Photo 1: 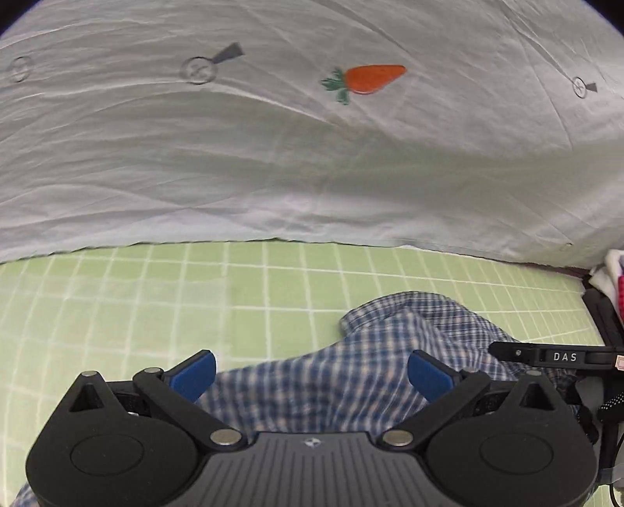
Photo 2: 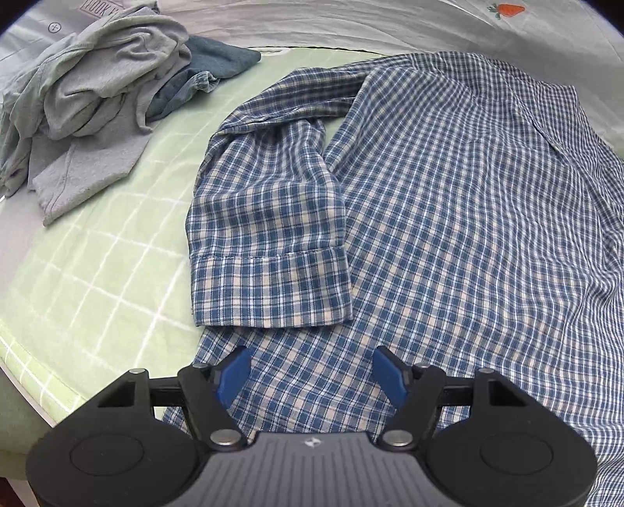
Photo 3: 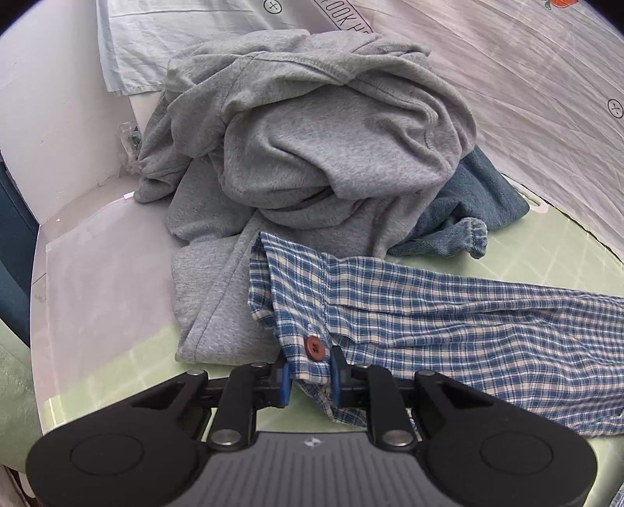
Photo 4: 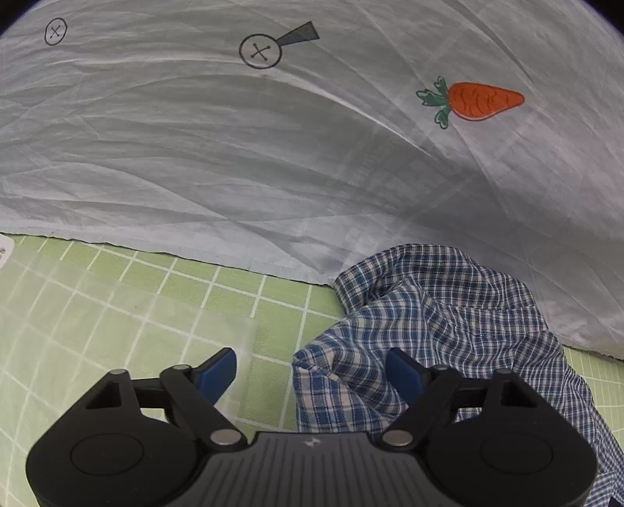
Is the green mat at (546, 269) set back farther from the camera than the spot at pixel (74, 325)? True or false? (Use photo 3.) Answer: true
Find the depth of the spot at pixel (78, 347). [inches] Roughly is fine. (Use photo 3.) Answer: 7
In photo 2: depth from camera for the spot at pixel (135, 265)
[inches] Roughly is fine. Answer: 8
